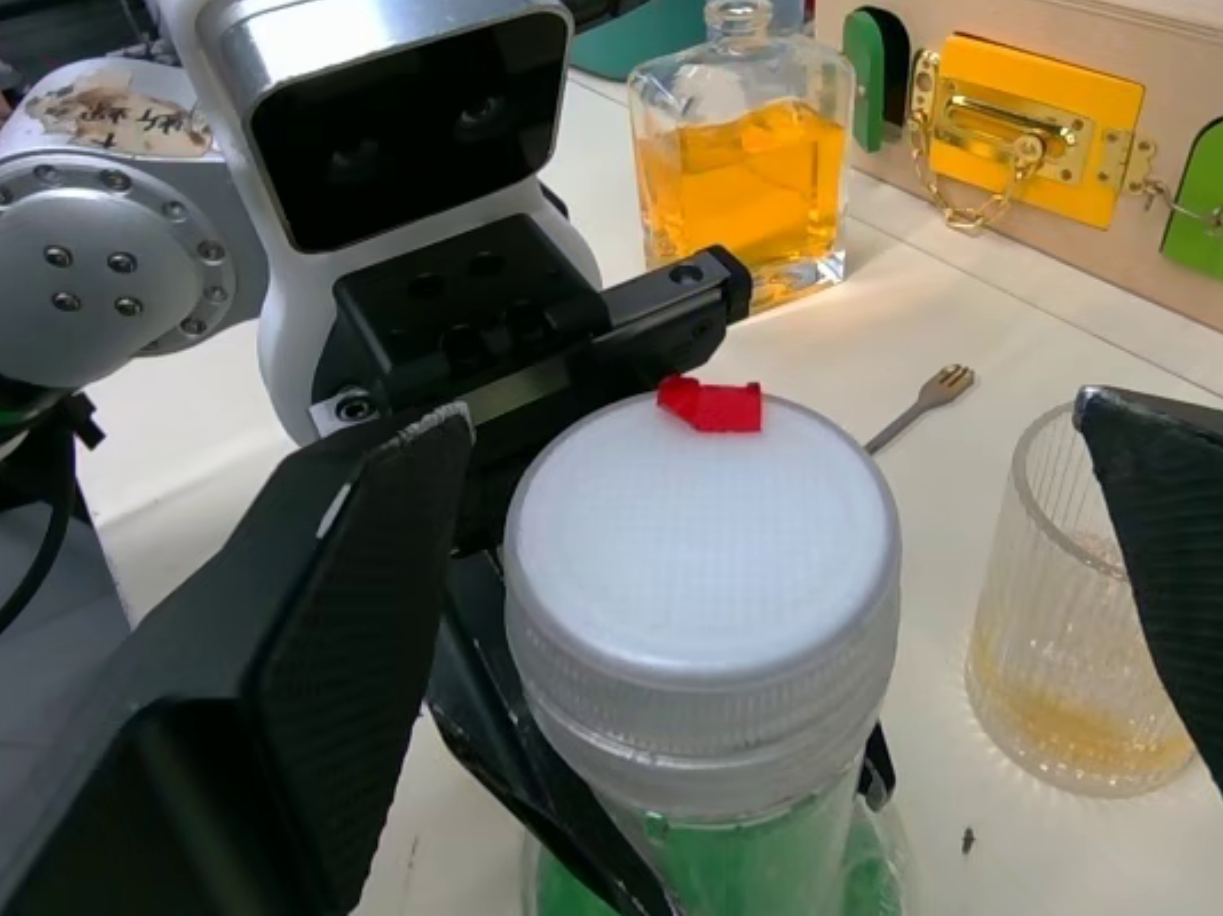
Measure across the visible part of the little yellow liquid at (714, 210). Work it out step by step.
Real size ≈ 9.1 cm
Endpoints: (644, 218), (838, 197)
Apparent size = √((838 - 644)² + (218 - 197)²) = 195 px
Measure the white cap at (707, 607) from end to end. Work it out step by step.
Real size ≈ 4.0 cm
Endpoints: (506, 603), (895, 611)
Apparent size = √((895 - 506)² + (611 - 603)²) = 389 px
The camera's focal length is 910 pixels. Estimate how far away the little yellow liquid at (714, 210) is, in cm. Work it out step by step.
Depth = focal length × real size / apparent size = 910 × 9.1 / 195 = 42.5 cm
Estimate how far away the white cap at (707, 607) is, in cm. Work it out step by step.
Depth = focal length × real size / apparent size = 910 × 4.0 / 389 = 9.4 cm
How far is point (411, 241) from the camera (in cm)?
13.8
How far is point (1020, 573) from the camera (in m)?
0.229
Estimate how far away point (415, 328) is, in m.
0.129
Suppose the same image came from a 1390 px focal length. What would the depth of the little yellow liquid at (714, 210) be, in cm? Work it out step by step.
Depth = focal length × real size / apparent size = 1390 × 9.1 / 195 = 64.9 cm
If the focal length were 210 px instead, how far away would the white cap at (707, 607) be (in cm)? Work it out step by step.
Depth = focal length × real size / apparent size = 210 × 4.0 / 389 = 2.2 cm
